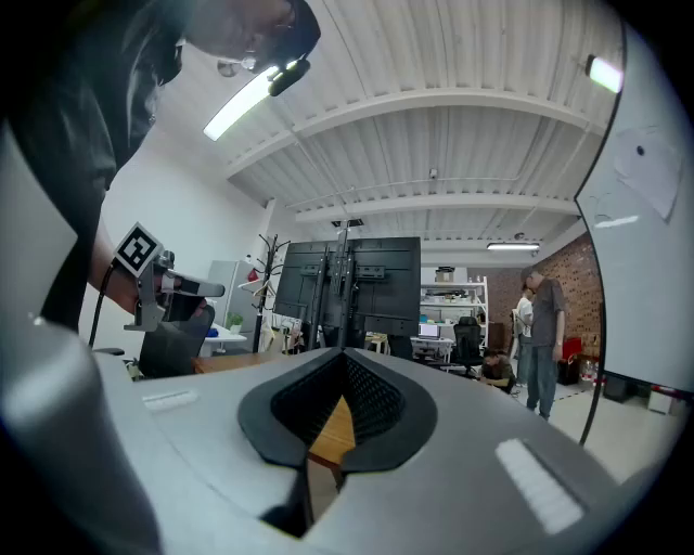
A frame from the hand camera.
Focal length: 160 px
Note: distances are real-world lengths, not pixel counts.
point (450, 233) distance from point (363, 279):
2.87 meters
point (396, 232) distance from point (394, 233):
0.07 meters
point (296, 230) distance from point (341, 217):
0.95 meters
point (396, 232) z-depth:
3.26 meters
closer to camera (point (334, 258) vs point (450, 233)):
point (334, 258)
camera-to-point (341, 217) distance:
2.71 meters
